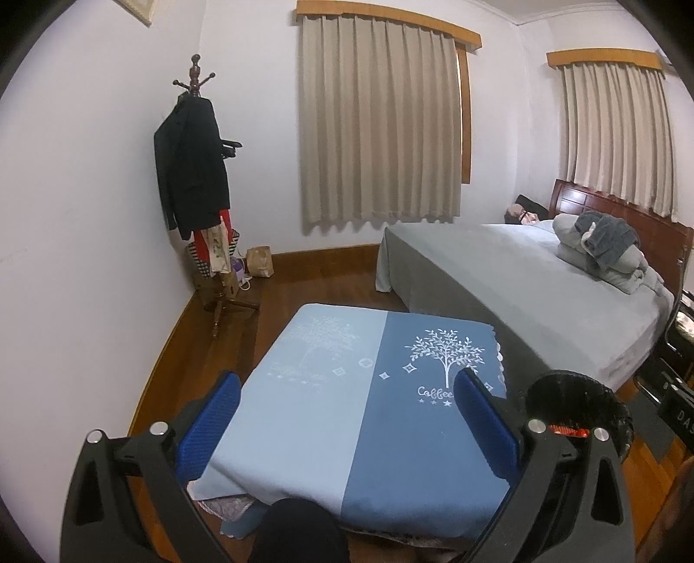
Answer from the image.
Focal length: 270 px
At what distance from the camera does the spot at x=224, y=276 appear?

67.2in

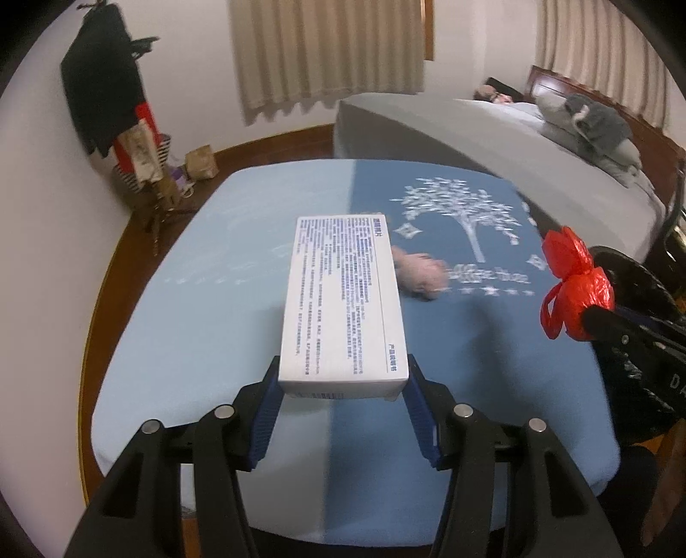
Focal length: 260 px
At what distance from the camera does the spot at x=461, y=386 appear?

7.9in

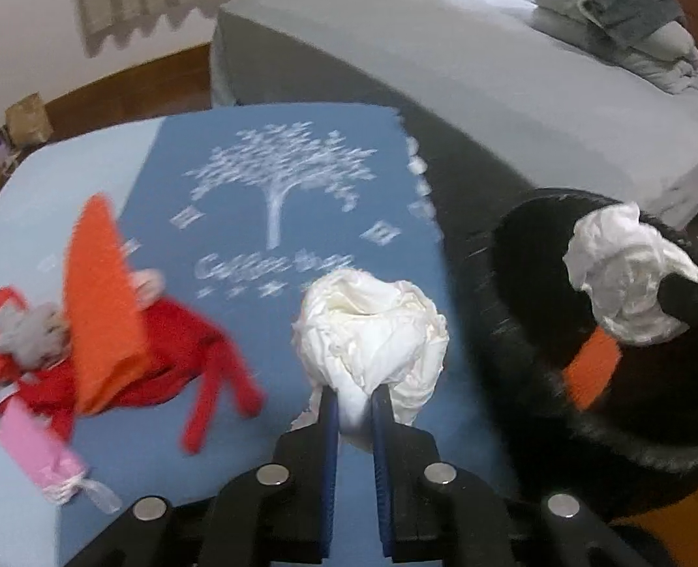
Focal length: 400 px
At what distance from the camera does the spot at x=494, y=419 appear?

10.0in

